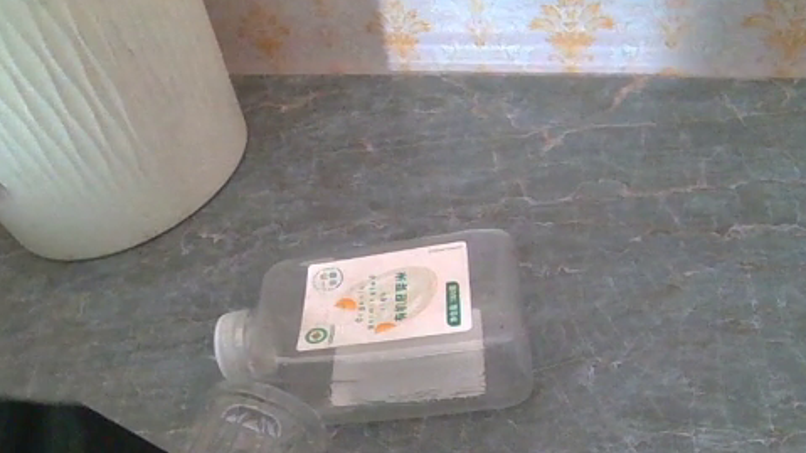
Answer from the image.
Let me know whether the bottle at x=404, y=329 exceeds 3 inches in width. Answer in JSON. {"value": true}
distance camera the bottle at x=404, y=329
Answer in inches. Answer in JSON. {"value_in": 12.4}
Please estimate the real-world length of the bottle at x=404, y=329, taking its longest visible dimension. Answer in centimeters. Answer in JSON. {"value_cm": 15.9}
